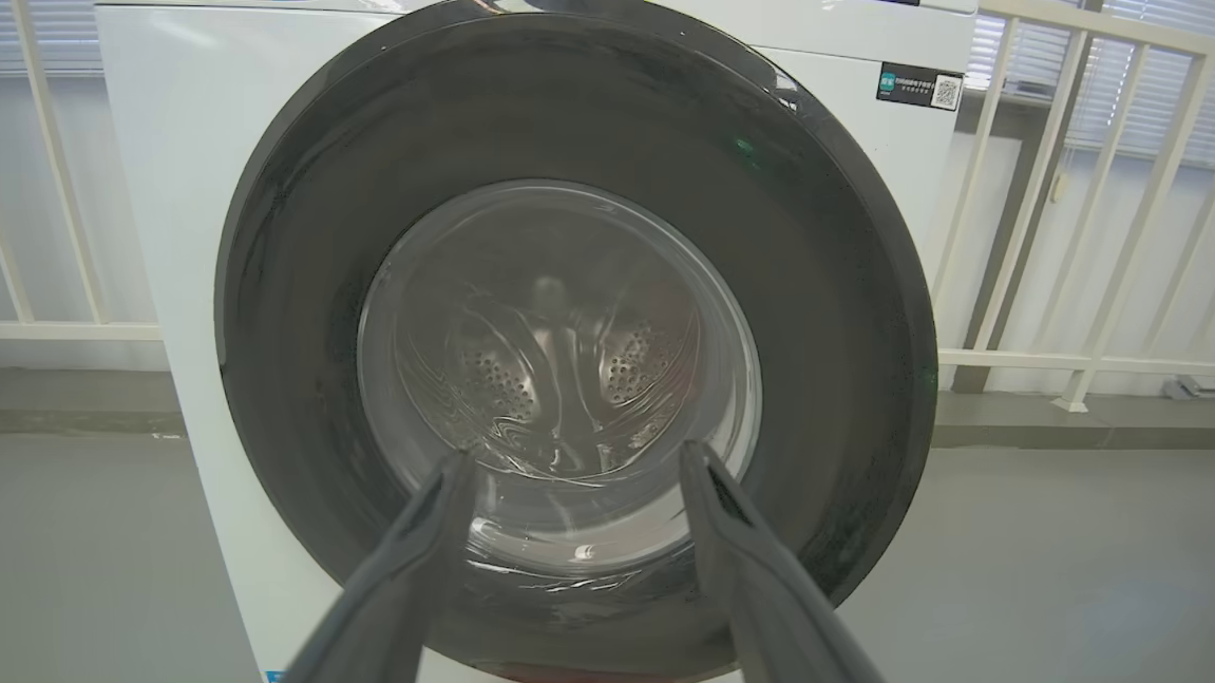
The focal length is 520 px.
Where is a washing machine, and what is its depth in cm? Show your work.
Position in the image: (534, 220)
Edge pixels: (171, 367), (936, 367)
Span in pixels = 936 - 171 = 765 px
True span ~ 49.0 cm
Depth = focal length * true span / span in pixels = 520 * 49.0 / 765 = 33.3 cm
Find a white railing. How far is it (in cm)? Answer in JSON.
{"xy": [79, 330], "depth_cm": 104.3}
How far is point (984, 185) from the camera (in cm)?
110.2
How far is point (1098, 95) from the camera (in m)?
0.956
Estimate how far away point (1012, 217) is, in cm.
111.7
